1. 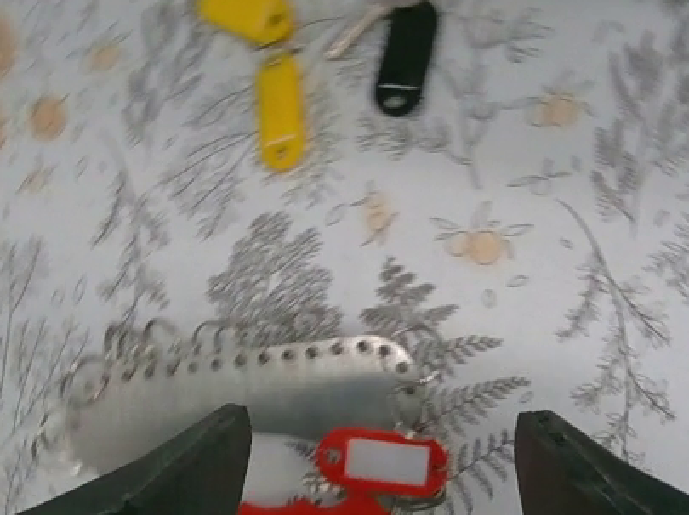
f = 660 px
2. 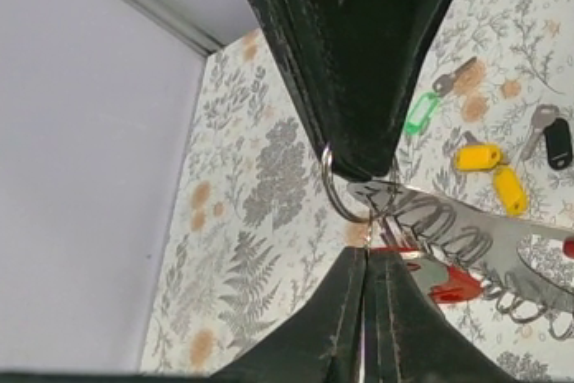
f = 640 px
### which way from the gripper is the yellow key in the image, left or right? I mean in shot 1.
Left

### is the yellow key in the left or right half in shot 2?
Right

